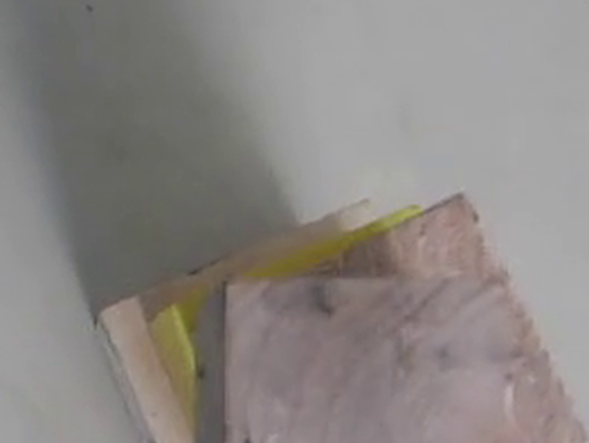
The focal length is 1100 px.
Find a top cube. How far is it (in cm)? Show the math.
Location: (365, 428)
Edge pixels: (196, 430), (513, 430)
Size in the image = 513 - 196 = 317 px
Physical size ~ 4.3 cm
Distance from the camera = focal length * physical size / size in the image = 1100 * 4.3 / 317 = 14.9 cm
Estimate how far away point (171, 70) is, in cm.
37.9
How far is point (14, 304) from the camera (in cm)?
36.3
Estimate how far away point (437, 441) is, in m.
0.146
